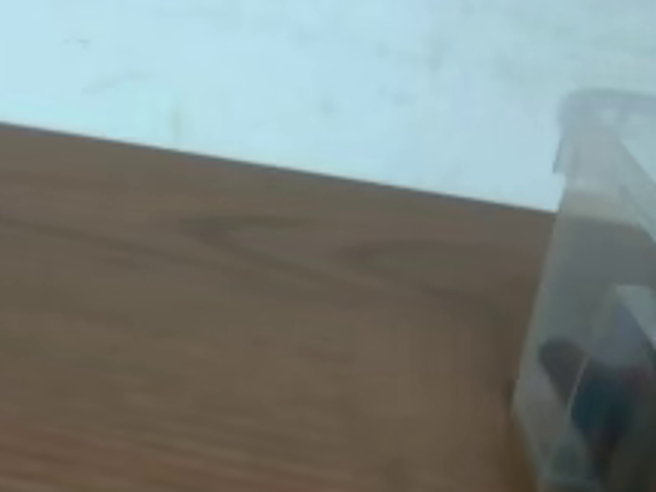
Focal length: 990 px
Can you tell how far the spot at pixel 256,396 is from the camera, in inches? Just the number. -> 16.1
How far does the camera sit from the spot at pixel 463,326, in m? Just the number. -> 0.497
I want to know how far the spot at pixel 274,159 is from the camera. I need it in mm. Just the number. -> 625
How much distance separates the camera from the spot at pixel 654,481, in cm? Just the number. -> 32.8
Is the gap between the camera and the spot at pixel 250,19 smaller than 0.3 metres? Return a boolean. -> false
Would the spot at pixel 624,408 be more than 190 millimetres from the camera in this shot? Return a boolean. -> true
